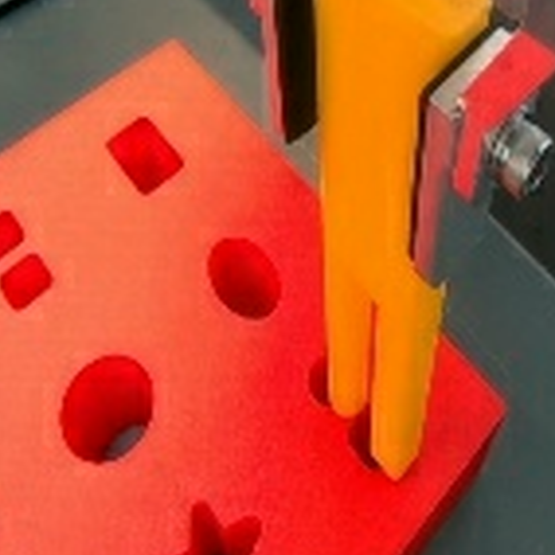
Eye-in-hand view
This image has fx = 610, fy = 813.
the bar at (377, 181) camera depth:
144 millimetres.
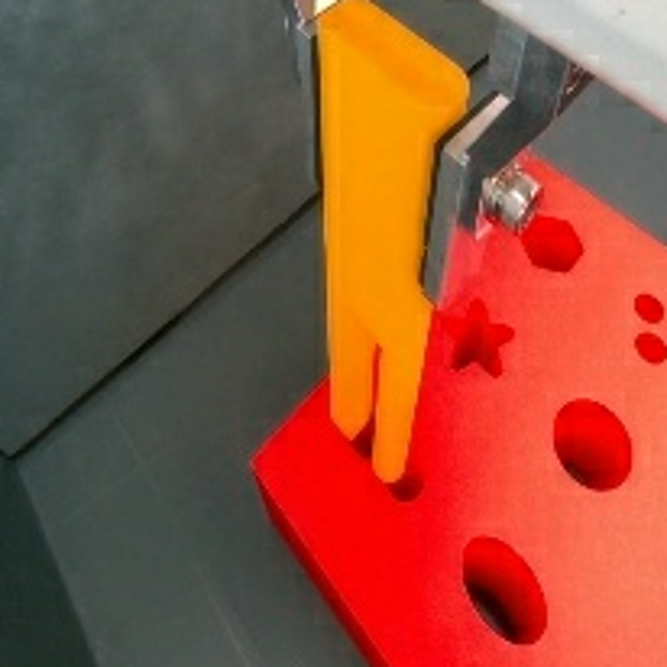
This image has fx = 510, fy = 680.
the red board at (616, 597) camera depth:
200 millimetres.
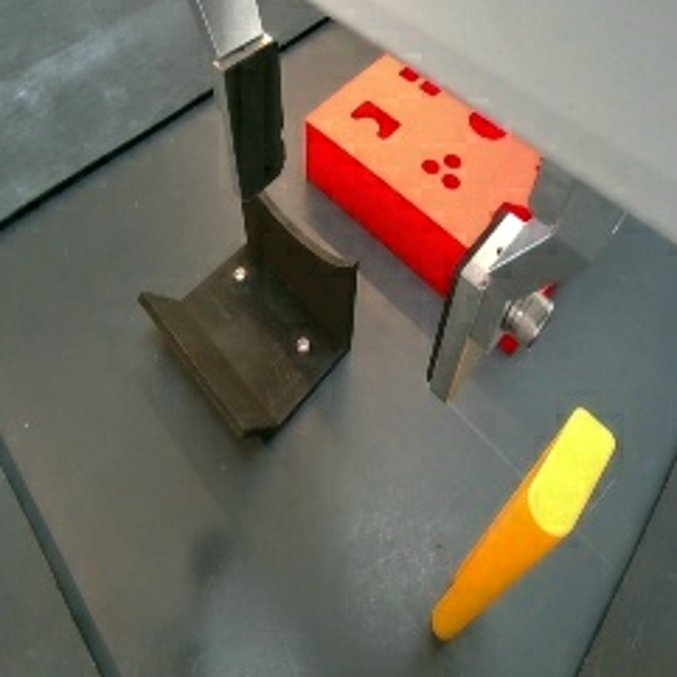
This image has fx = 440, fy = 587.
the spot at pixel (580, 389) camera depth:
339 millimetres.
